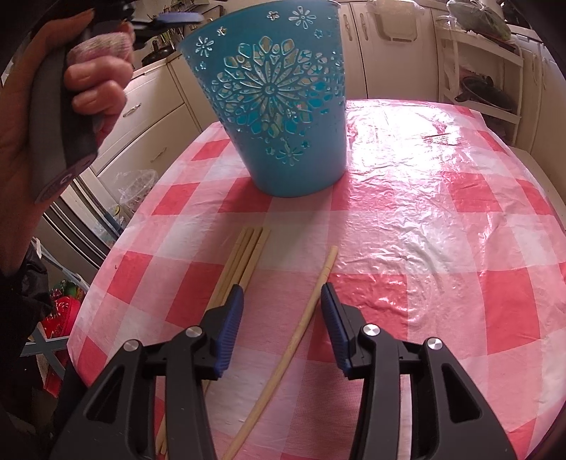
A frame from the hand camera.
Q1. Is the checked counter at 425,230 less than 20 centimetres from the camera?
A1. yes

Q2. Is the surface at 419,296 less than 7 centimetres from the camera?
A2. no

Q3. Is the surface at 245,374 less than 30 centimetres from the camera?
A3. yes

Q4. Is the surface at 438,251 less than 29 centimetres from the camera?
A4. yes

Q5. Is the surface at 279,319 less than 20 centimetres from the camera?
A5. yes

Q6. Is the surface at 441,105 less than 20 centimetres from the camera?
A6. no

